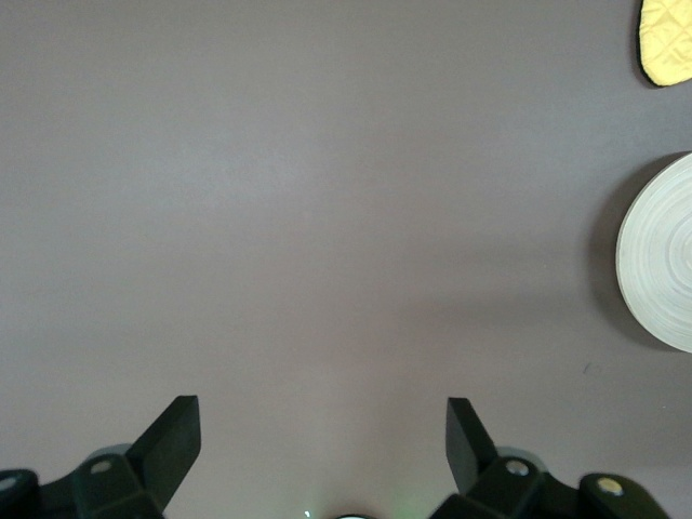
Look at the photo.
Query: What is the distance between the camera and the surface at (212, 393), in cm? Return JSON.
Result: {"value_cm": 68.6}
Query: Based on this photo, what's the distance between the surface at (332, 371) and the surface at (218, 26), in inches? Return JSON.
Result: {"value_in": 21.5}
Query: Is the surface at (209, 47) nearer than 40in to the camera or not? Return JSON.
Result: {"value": true}
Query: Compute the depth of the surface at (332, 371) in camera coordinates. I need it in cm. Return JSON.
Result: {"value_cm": 67.1}
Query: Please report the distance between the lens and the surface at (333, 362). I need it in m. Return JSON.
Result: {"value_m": 0.669}
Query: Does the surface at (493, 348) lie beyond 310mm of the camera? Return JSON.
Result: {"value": true}
